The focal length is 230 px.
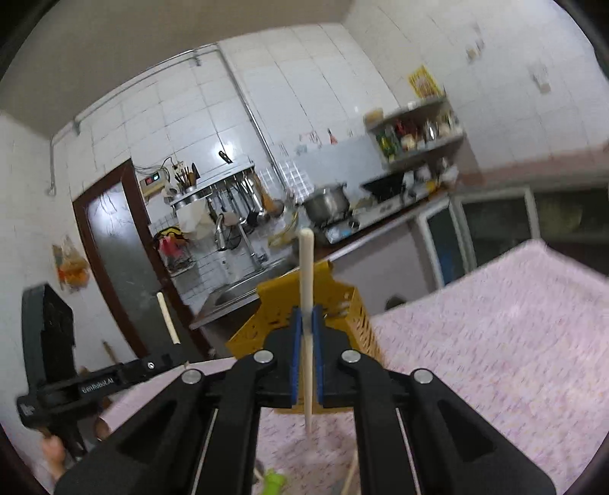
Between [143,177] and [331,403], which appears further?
[143,177]

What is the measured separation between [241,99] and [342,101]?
0.803 metres

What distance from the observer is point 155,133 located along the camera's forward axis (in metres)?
1.285

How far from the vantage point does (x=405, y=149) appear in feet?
5.032

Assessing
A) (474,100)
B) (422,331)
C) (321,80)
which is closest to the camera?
(422,331)

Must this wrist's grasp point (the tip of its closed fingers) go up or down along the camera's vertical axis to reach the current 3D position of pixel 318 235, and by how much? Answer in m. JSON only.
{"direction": "up", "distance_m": 0.113}

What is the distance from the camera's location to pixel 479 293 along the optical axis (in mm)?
286

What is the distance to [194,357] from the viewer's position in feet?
4.699

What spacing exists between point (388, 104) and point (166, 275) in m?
2.282

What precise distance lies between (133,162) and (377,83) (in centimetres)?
215.3

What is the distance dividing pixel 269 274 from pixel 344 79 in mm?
1748

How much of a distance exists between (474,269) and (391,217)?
699mm

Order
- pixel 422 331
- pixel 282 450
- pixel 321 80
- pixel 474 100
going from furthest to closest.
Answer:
1. pixel 321 80
2. pixel 474 100
3. pixel 422 331
4. pixel 282 450

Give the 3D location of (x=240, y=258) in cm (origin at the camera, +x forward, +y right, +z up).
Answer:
(145.8, -41.1, -5.1)

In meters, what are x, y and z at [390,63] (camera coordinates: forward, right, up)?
(1.519, 0.775, 1.690)

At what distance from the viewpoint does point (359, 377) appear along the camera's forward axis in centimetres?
6.8

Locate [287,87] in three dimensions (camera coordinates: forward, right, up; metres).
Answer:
(1.514, -0.141, 1.270)

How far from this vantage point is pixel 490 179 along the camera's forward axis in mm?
935

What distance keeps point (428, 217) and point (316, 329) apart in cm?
125.9

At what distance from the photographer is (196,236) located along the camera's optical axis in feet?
4.172

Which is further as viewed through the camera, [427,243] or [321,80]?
[321,80]

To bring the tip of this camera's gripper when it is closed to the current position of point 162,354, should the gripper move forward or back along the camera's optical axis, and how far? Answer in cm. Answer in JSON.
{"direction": "forward", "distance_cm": 2.7}

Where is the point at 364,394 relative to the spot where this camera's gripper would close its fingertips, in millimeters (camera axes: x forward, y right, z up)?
(-70, 16, -7)

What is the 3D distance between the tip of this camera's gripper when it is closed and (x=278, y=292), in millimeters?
168

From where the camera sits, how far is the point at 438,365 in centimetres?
21.4

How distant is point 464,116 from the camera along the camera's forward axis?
1223 mm

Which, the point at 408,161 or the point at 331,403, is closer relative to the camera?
the point at 331,403
